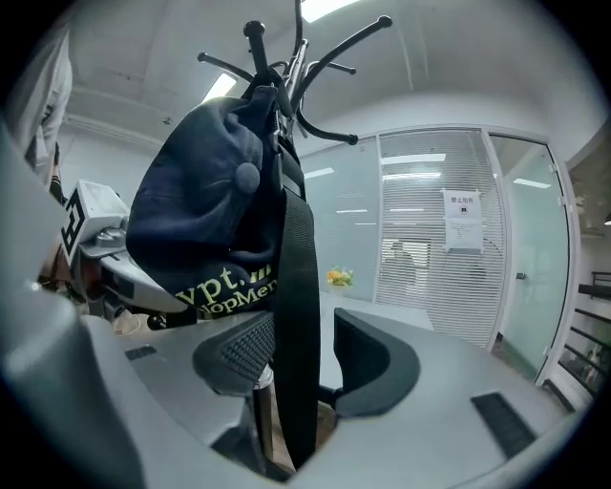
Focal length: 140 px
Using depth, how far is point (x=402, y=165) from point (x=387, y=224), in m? 0.554 meters
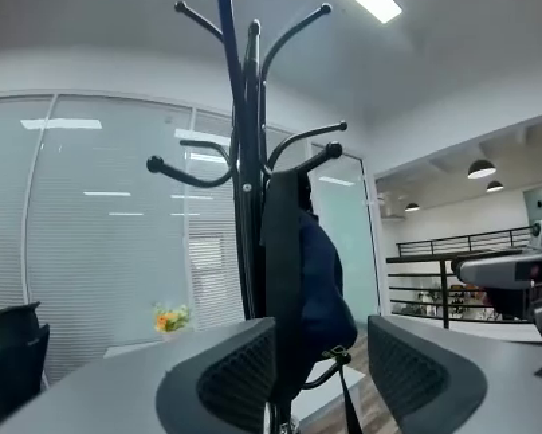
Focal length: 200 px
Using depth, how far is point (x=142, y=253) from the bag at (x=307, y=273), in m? 1.311 meters
